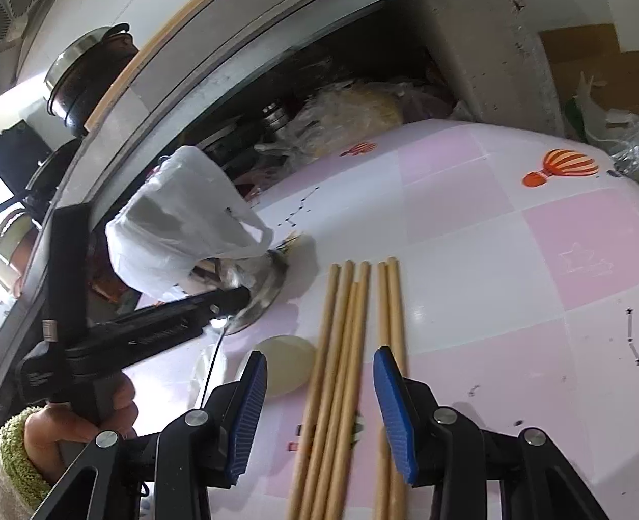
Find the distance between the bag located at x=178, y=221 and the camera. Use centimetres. Approx. 24.2 centimetres
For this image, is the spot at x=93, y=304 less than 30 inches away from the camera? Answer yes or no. No
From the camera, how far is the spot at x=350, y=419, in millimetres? Approx. 173 millimetres
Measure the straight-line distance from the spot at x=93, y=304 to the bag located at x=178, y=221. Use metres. Approx. 1.078 metres
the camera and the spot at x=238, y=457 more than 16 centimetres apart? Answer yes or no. No
